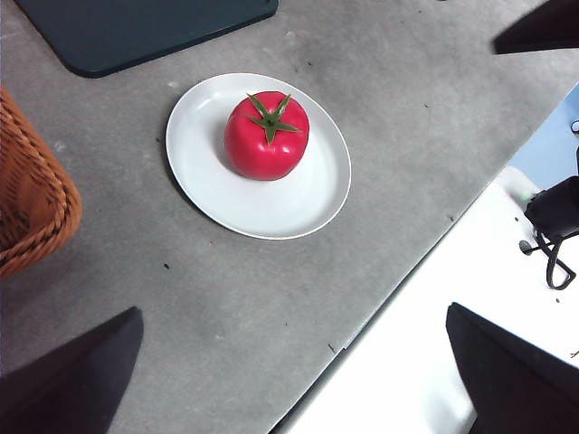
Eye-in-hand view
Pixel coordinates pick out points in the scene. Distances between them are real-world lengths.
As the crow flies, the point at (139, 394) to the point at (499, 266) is 40 centimetres.
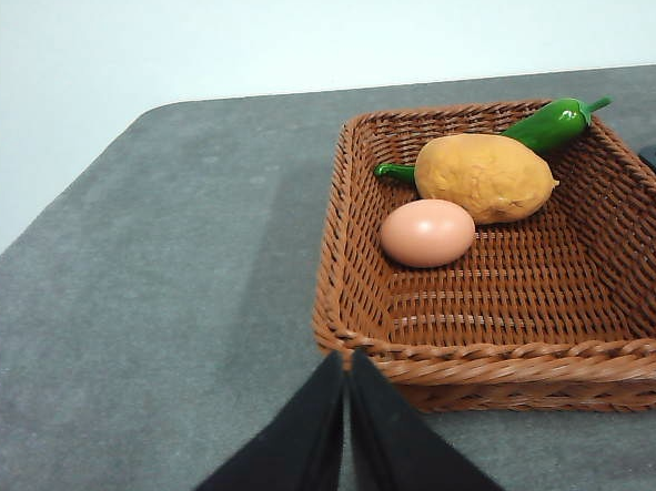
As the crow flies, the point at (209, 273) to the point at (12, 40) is 54 centimetres.
